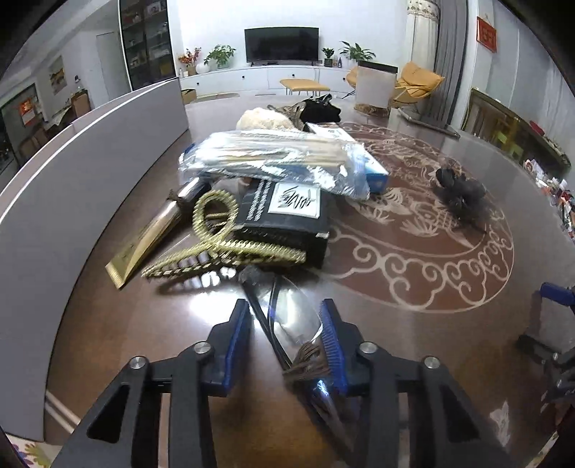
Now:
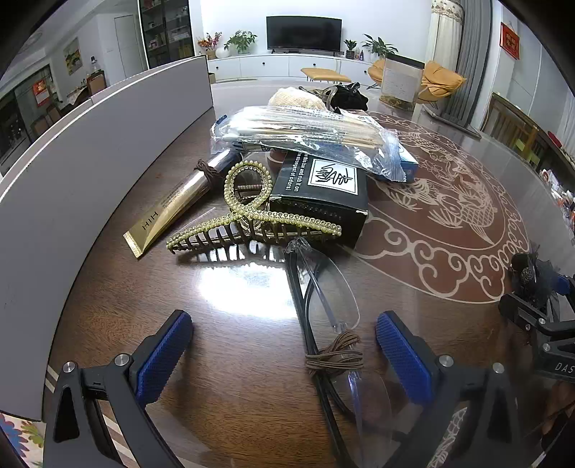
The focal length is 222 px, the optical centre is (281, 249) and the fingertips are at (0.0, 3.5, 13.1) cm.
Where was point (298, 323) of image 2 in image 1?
[269, 343]
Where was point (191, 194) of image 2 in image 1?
[165, 224]
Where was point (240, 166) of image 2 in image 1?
[207, 197]
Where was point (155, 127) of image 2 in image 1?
[131, 157]
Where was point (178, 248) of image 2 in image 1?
[154, 277]
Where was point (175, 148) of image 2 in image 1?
[151, 177]
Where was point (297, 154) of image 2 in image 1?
[259, 180]
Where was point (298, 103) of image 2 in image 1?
[263, 125]
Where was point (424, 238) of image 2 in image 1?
[396, 251]
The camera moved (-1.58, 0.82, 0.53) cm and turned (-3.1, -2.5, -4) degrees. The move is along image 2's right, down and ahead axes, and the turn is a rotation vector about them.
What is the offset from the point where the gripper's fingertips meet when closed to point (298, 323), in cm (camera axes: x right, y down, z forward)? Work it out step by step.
Match in image 1: (269, 343)
Lens distortion: too large to triangulate
Depth by eye ≈ 11.6 cm
Right of the camera ≈ 1.0 cm
Down from the camera ≈ 4.0 cm
Offset = (right, down, depth) − fingertips = (1.0, 4.0, 11.6) − (0.0, 3.5, 13.1) = (1.0, 0.5, -1.5) cm
Would closing now pinch that exact spot? yes
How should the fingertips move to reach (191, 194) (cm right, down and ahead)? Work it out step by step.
Match in image 1: (165, 224)
Lens distortion: too large to triangulate
Depth by eye ≈ 15.9 cm
Right of the camera ≈ -7.0 cm
Down from the camera ≈ -4.3 cm
Offset = (right, down, depth) − fingertips = (-7.0, -4.3, 15.9) − (0.0, 3.5, 13.1) = (-7.0, -7.8, 2.8) cm
Would closing now pinch that exact spot? no
